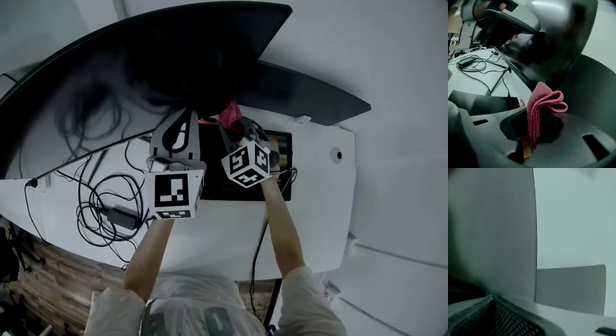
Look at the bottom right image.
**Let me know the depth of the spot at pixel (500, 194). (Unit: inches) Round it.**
5in

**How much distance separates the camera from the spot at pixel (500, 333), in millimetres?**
93mm

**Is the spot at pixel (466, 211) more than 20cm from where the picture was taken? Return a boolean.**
false

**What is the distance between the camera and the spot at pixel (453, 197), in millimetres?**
87mm

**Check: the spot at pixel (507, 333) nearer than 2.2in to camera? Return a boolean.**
false

